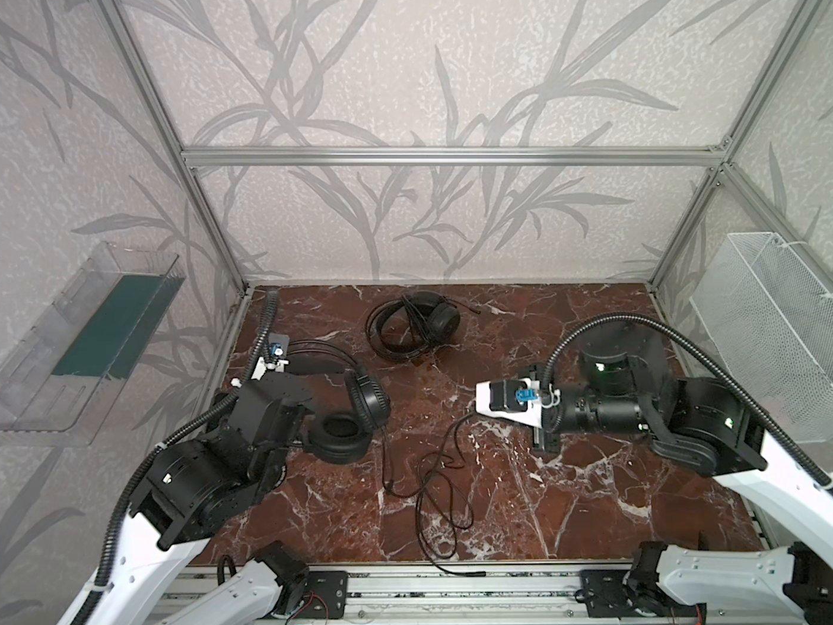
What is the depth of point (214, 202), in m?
1.06
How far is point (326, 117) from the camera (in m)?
0.92
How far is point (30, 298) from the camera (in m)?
0.62
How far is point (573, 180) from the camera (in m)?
1.05
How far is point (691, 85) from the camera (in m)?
0.88
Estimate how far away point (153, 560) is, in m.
0.38
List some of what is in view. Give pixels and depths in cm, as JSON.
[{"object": "green mat in bin", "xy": [109, 345], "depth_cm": 63.1}, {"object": "aluminium frame crossbar", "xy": [670, 157], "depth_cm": 95.8}]
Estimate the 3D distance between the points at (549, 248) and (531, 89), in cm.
43.4
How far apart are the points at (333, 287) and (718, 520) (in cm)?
103.1
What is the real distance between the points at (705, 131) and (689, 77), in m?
0.14
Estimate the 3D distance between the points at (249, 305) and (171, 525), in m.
0.91
